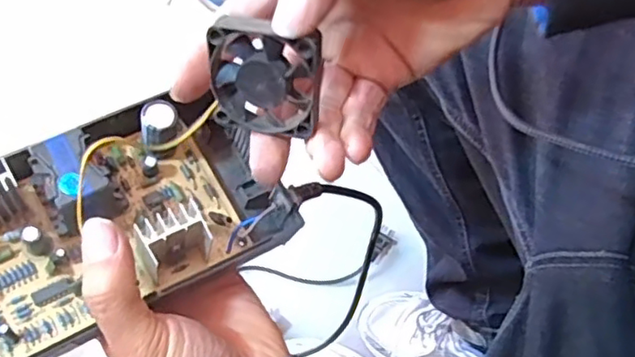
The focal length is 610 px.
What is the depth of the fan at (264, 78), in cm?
27.5
